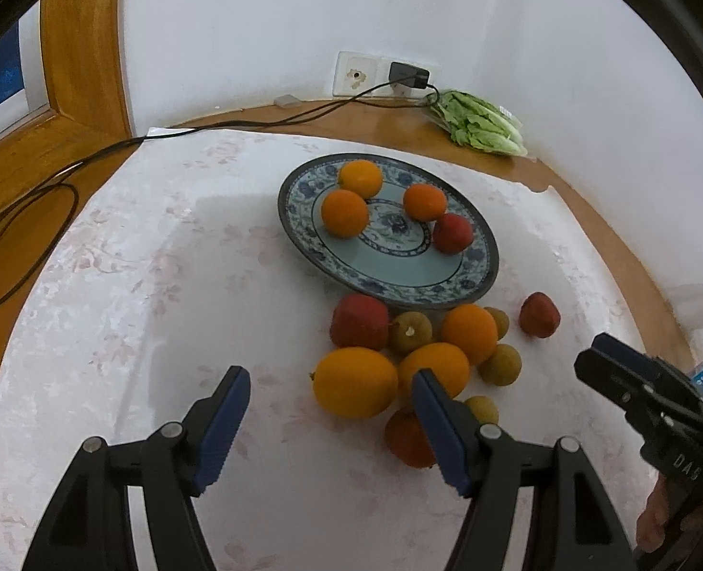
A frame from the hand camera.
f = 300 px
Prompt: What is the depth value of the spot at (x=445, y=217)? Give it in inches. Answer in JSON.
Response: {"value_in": 8.2}

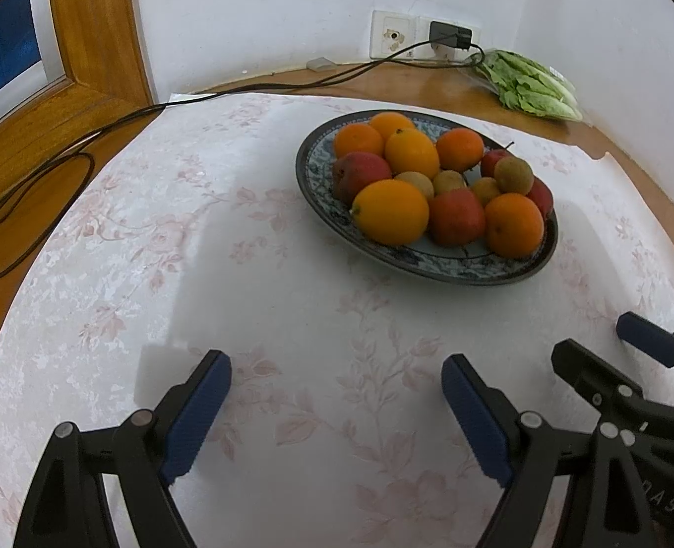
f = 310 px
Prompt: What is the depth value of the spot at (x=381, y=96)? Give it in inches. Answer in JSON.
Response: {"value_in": 12.1}

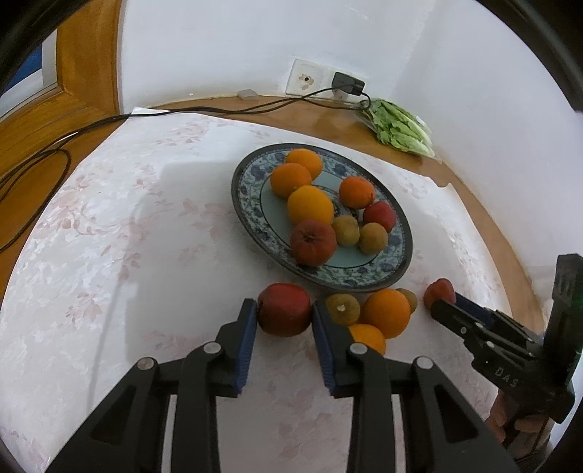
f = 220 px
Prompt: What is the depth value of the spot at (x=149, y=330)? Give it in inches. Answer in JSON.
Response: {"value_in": 4.3}

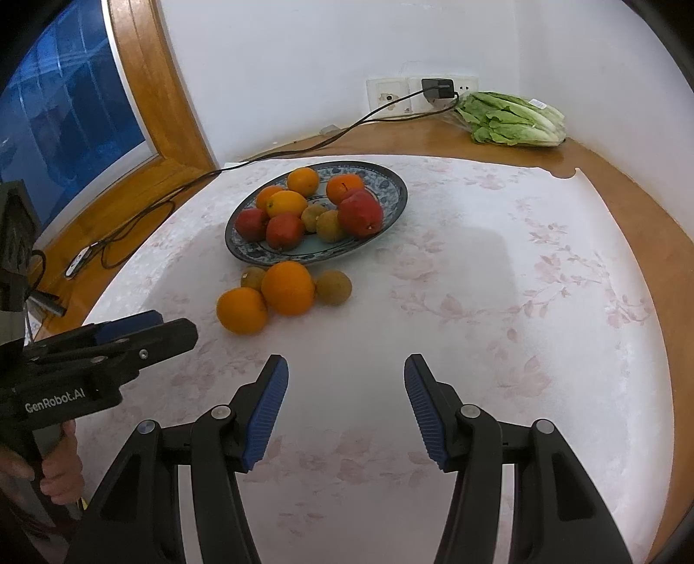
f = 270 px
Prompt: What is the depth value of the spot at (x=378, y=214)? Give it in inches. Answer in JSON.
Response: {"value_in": 7.0}

